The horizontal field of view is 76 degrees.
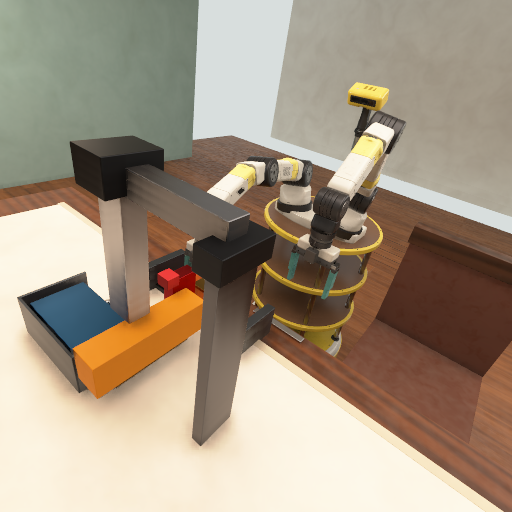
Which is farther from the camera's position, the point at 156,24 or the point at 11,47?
the point at 156,24

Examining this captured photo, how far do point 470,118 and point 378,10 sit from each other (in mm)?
2188

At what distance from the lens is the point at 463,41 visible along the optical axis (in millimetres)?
4582

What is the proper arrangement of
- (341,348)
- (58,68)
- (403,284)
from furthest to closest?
(58,68)
(341,348)
(403,284)

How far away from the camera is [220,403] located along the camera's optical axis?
71.5 centimetres

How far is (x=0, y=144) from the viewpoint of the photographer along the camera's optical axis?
122.32 inches

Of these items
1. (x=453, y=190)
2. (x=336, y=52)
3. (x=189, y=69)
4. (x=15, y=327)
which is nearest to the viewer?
(x=15, y=327)

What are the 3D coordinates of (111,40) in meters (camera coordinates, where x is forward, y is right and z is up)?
(3.466, -1.526, 2.276)

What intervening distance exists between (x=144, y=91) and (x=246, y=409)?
4.190 m

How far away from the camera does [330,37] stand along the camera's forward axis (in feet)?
18.450

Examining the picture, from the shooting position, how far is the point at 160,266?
113.8 cm

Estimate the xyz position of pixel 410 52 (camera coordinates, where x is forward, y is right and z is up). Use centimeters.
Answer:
(500.0, 235.4, 310.1)

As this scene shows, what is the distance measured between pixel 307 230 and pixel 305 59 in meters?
5.762

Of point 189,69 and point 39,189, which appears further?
point 189,69

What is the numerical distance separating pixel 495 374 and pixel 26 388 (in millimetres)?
2551

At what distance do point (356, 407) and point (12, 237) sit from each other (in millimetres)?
1383

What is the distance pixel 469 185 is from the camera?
5117mm

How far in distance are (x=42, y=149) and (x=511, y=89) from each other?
5886 millimetres

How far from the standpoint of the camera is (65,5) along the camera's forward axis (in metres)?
3.034

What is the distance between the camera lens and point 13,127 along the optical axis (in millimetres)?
3129

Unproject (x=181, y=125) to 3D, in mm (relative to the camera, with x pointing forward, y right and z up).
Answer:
(4649, -1056, 1849)

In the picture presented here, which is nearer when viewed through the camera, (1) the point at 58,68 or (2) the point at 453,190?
(1) the point at 58,68

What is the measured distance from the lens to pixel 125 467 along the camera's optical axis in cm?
67.9
